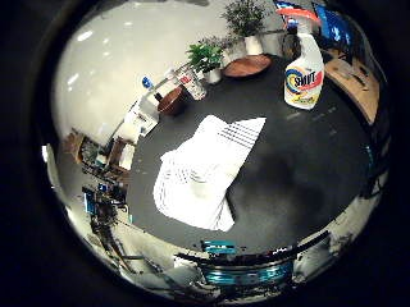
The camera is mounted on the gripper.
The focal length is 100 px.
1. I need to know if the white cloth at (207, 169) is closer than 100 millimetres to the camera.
No.
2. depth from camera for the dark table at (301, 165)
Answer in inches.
6.8
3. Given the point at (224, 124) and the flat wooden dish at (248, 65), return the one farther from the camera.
flat wooden dish at (248, 65)
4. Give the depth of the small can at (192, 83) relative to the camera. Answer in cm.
41.6
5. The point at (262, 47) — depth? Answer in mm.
445
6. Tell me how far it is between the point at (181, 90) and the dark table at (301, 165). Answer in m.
0.559
